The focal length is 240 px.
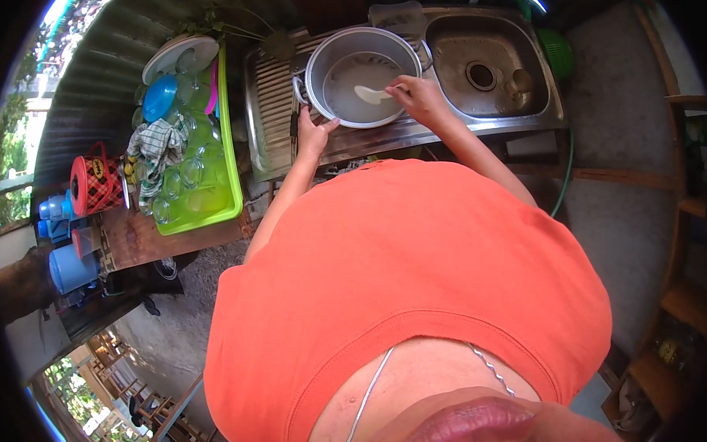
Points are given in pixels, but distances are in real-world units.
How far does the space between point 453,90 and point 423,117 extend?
0.430 m

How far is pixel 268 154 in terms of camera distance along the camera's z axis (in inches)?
23.83

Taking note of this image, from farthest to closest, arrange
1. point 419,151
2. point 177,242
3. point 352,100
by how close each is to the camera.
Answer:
point 419,151, point 177,242, point 352,100

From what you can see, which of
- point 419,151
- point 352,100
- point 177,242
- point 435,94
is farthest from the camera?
point 419,151

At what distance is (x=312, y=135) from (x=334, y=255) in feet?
0.926

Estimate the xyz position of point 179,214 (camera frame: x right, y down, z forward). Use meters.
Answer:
(-0.492, -0.016, 0.555)

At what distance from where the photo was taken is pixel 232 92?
2.339ft

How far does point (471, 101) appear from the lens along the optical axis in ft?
2.058

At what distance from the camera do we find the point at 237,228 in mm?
584

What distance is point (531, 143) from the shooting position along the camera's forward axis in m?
0.900

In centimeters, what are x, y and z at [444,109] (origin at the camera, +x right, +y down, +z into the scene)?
(14.9, -18.1, 34.4)

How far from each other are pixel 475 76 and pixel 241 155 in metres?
0.940

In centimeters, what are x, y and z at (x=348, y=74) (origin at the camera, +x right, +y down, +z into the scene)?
(-1.4, -36.7, 52.4)

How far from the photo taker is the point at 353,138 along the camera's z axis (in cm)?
60.7

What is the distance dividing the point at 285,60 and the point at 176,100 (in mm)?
319

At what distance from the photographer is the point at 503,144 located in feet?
3.795

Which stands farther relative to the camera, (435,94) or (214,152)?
(214,152)

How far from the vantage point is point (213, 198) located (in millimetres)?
522

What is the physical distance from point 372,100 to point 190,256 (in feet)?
5.108

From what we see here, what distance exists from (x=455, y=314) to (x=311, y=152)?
1.148 feet

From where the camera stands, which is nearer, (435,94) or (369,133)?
(435,94)

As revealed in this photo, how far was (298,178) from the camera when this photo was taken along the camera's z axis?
40.0cm
